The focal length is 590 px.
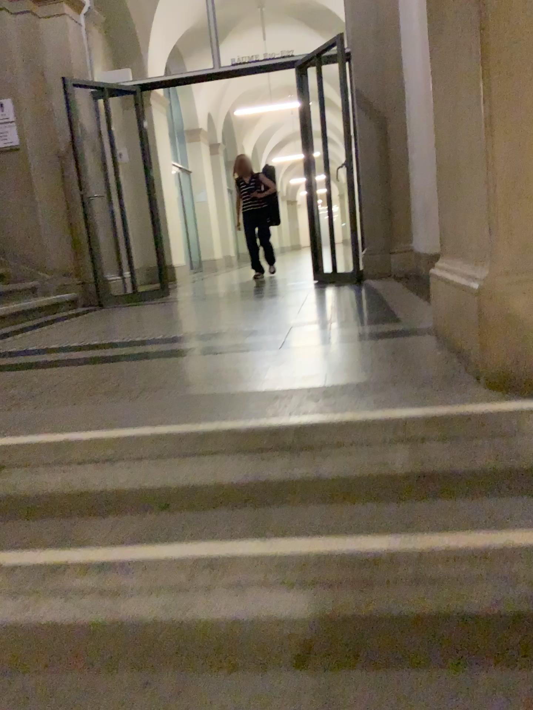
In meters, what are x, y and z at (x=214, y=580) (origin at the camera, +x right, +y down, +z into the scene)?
(-0.10, 0.47, 1.20)

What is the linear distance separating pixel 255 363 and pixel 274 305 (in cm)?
145

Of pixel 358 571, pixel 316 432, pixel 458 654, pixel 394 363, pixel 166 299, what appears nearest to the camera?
pixel 458 654

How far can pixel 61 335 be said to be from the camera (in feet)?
10.9

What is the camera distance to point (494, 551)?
110 centimetres

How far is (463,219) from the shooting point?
1.86 m

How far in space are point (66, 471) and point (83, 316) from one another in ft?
8.63

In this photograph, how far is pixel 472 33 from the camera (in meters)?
1.50

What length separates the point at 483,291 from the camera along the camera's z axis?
1.50m

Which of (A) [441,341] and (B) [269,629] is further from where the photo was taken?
(A) [441,341]

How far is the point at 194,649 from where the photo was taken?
43.3 inches

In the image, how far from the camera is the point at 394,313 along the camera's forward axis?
2773 mm

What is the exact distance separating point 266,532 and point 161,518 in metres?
0.26

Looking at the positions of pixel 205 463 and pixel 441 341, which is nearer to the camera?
pixel 205 463

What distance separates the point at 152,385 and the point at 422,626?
1.09m

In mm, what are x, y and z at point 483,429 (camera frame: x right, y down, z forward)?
(516, 196, 1400)

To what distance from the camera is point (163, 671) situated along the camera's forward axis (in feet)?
3.47

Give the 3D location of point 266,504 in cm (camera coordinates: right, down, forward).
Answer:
(0, 35, 132)

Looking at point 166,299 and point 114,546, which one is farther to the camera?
point 166,299

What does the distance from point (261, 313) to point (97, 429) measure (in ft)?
5.96

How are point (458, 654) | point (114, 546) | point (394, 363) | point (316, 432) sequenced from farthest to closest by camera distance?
point (394, 363) → point (316, 432) → point (114, 546) → point (458, 654)

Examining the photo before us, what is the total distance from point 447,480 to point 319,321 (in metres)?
1.49

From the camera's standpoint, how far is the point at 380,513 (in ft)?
3.99
